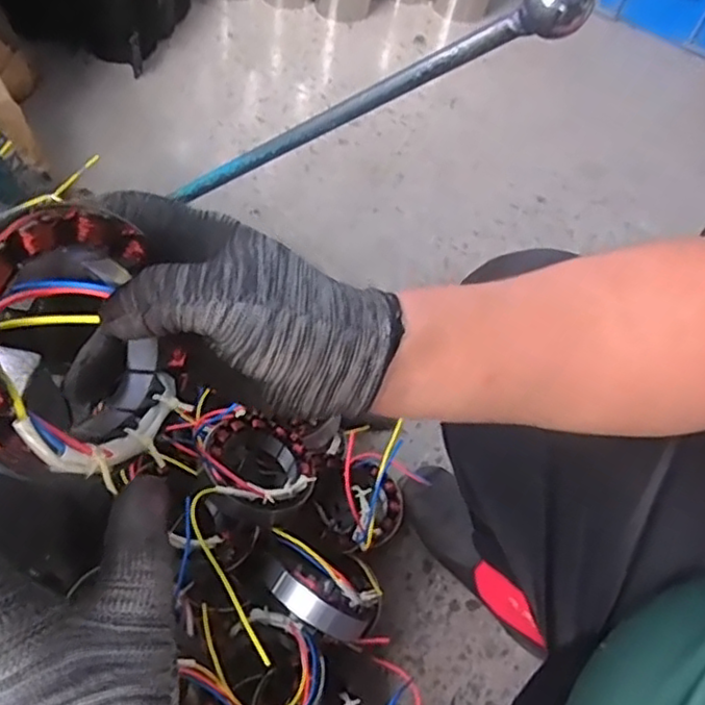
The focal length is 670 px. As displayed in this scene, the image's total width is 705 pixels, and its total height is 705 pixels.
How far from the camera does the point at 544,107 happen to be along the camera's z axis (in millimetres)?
1293

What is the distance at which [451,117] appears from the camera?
126.5cm

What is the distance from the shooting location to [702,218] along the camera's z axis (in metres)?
1.275

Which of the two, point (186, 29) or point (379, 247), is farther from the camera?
point (186, 29)

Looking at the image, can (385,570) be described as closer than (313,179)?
Yes

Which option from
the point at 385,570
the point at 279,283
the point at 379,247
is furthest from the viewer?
the point at 379,247

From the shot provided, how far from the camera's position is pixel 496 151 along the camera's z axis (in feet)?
4.072

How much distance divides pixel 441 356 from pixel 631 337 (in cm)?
10.2

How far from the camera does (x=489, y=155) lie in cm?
123.0

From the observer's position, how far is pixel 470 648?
0.799 meters

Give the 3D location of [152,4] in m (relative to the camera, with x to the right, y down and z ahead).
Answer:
(-0.368, -0.636, 1.207)

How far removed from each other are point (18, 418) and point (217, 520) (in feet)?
1.432

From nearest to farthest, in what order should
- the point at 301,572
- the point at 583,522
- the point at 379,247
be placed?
the point at 583,522
the point at 301,572
the point at 379,247

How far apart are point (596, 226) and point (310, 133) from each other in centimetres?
92.9

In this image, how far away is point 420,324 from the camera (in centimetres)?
32.2

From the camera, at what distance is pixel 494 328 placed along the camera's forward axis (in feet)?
1.106

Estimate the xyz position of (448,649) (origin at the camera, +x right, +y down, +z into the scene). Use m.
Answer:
(0.111, 0.351, 0.794)

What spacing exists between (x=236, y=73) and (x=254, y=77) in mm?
36

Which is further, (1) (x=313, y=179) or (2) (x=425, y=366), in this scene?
(1) (x=313, y=179)

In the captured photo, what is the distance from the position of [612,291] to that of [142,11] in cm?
114.4

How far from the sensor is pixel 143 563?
0.238 meters

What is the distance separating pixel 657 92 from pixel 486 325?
1284 mm

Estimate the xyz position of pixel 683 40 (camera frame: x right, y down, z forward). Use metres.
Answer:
(0.672, -0.640, 1.466)
